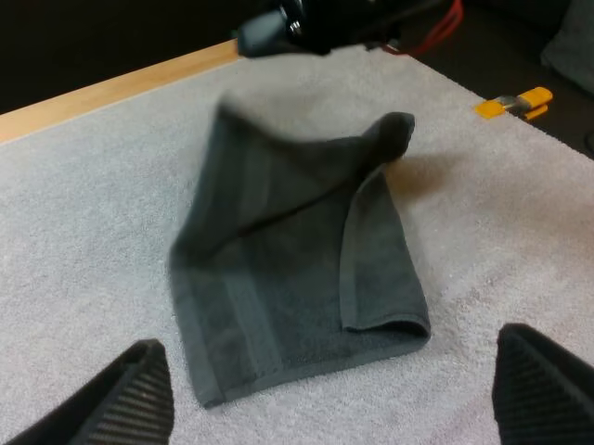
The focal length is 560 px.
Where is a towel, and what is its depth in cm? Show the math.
Location: (279, 270)
Edge pixels: (170, 258), (405, 240)
Span in the image = √((405 - 170)² + (258 - 240)²) = 236 px
Actual span ≈ 21.5 cm
Depth = focal length × actual span / span in the image = 560 × 21.5 / 236 = 51.0 cm
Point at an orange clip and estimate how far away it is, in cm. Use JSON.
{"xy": [514, 102], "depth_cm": 73.3}
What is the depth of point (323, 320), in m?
0.465
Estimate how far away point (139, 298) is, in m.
0.468
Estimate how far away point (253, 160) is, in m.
0.589
